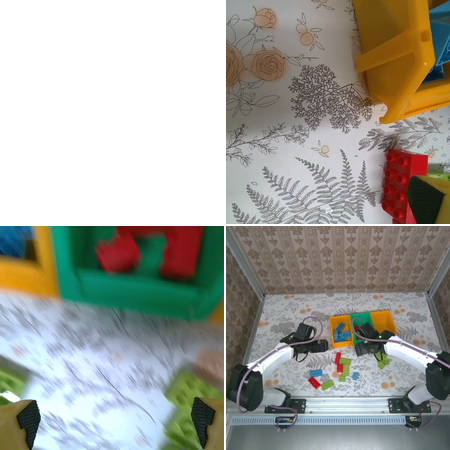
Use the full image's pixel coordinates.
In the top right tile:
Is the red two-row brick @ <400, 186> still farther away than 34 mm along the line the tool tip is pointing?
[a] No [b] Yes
[b] Yes
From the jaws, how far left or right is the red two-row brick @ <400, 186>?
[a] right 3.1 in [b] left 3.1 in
[a] right 3.1 in
